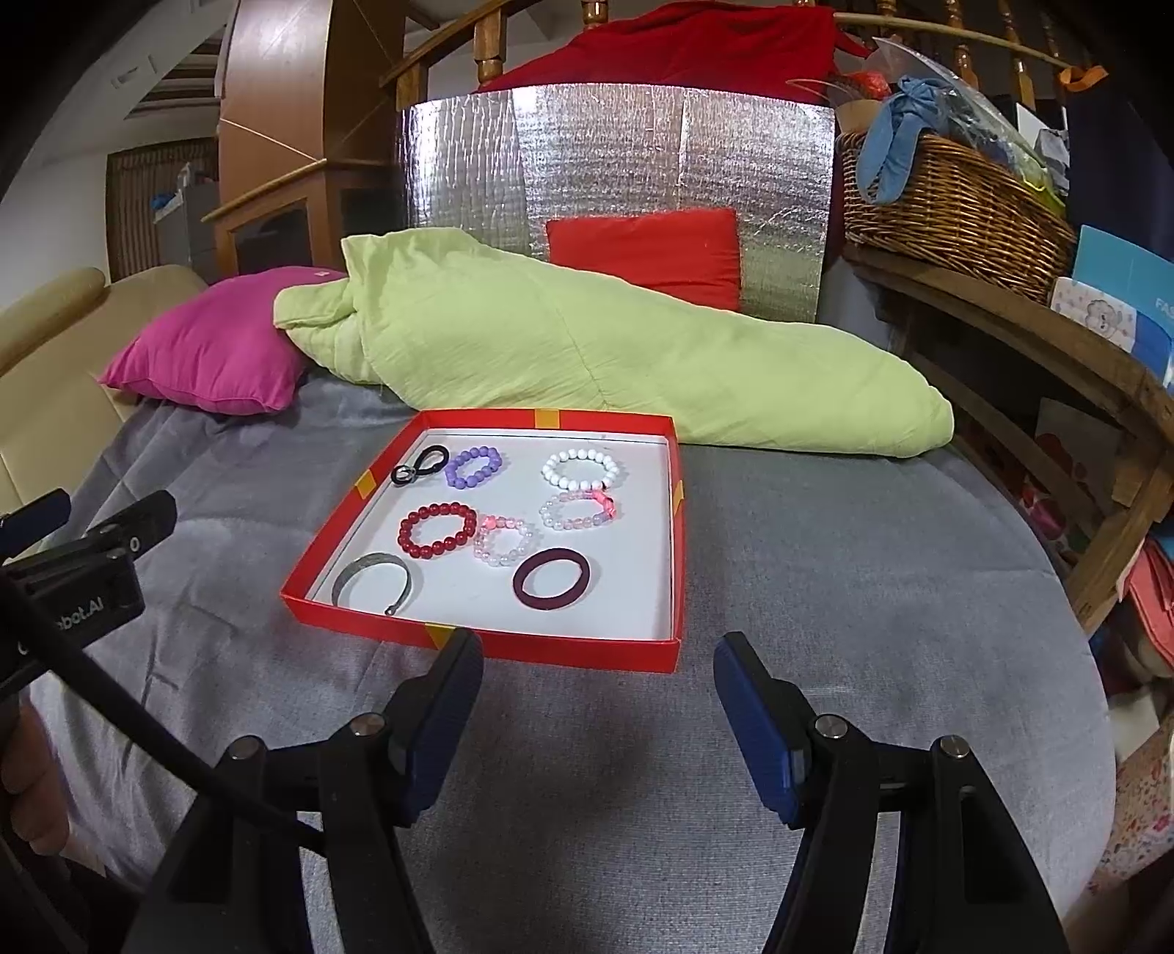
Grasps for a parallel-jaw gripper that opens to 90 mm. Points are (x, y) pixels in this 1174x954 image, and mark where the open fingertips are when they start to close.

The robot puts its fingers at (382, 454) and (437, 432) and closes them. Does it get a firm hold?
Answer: No

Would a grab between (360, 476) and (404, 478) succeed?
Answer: Yes

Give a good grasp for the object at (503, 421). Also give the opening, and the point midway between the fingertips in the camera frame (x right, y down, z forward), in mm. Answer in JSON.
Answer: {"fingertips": [[370, 661], [397, 605]], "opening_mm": 45, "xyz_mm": [-130, 70, 251]}

